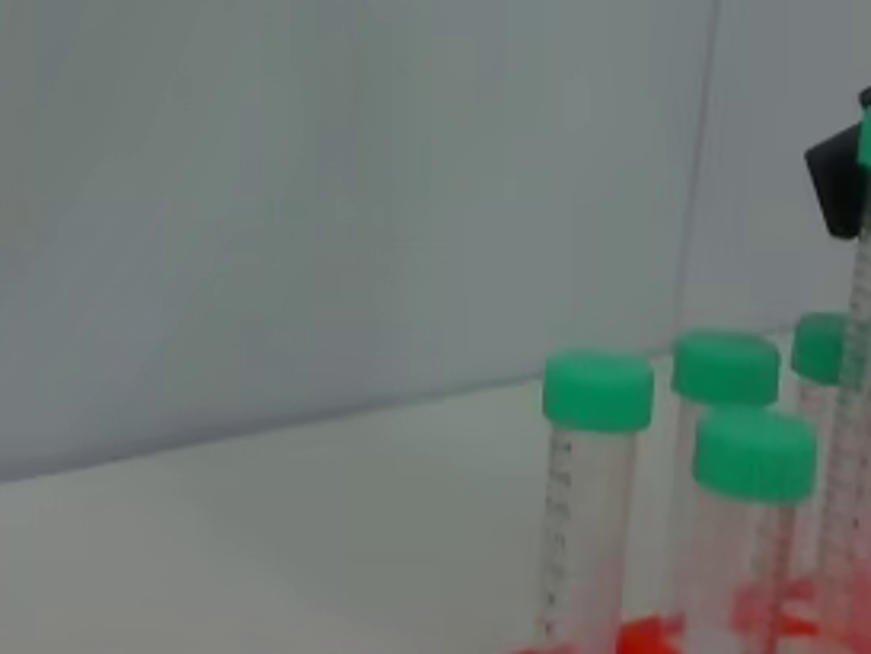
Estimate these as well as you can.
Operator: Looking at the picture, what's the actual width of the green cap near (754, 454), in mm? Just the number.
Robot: 20
